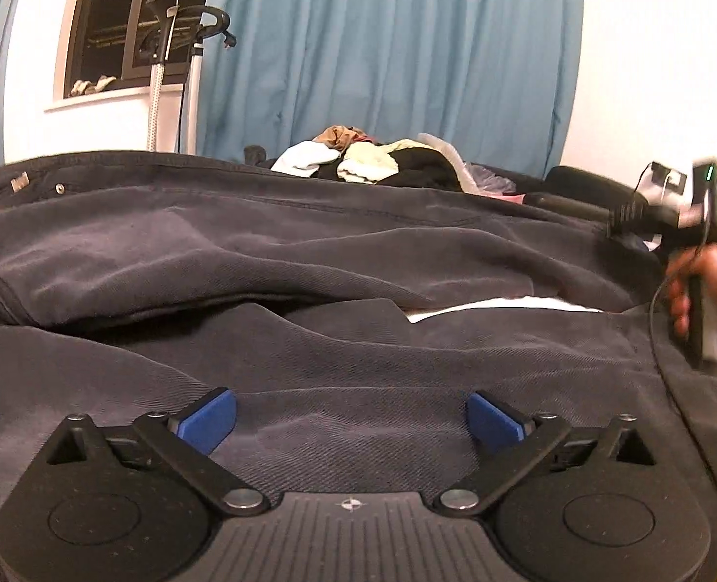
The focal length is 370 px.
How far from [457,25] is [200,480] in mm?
1681

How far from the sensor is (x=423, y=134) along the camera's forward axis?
1.260 m

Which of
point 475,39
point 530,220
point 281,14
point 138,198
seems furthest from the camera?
point 475,39

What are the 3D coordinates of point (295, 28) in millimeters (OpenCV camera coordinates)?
(-221, -968, 1091)

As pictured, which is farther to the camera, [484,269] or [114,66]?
[114,66]

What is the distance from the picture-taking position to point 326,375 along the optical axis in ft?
0.497

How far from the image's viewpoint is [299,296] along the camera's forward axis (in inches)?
7.27

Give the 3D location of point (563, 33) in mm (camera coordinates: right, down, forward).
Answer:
(1025, -1299, 1288)

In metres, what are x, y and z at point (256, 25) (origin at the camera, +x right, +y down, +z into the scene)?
(-0.357, -0.967, 1.042)

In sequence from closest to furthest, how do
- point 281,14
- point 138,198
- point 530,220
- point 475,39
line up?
point 138,198 → point 530,220 → point 281,14 → point 475,39

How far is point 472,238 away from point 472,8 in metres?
1.517

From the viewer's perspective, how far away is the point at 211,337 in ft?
0.524

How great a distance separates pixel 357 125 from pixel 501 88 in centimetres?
69.6

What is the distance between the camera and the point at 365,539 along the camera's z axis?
0.051 metres

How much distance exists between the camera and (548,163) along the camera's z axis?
5.355ft

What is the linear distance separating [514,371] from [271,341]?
0.111 metres

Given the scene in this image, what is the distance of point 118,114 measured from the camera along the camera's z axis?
1100 mm

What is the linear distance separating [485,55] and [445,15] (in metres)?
0.246

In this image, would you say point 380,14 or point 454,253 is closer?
point 454,253

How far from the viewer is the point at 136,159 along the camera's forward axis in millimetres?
284

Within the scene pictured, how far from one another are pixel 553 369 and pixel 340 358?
0.105 metres

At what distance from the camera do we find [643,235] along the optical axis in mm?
287
